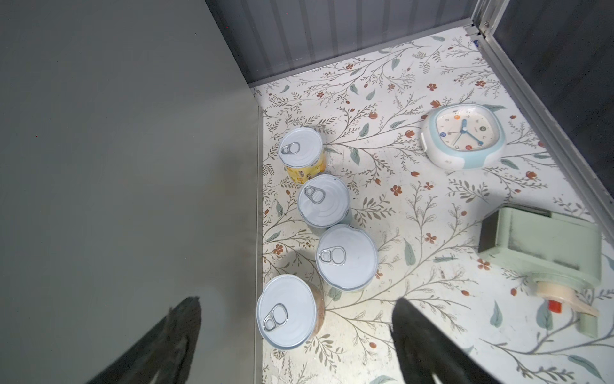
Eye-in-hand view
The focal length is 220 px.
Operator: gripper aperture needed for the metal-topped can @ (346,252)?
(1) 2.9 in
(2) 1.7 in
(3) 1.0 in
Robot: (1) 2.9 in
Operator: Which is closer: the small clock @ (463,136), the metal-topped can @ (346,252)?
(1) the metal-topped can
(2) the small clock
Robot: (1) the metal-topped can
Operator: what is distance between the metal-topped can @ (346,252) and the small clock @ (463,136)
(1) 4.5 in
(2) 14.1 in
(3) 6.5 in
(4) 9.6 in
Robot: (4) 9.6 in
